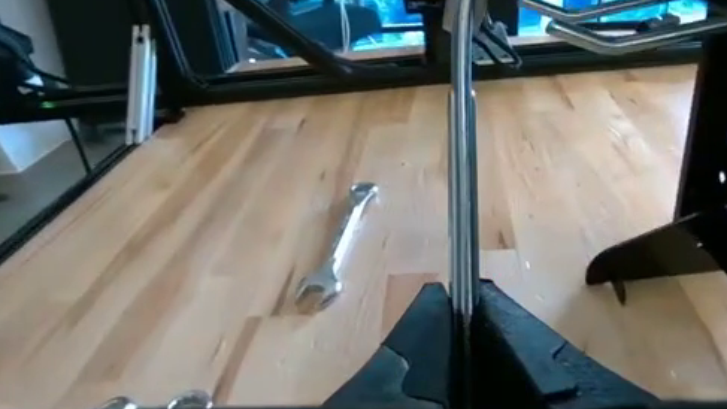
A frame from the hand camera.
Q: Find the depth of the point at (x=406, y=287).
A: 31 cm.
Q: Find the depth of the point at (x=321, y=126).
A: 56 cm.
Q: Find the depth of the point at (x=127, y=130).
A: 61 cm.
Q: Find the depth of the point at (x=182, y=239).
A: 40 cm.
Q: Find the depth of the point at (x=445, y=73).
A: 61 cm.
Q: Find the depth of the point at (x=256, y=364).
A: 28 cm.
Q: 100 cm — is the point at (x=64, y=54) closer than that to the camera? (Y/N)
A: N.
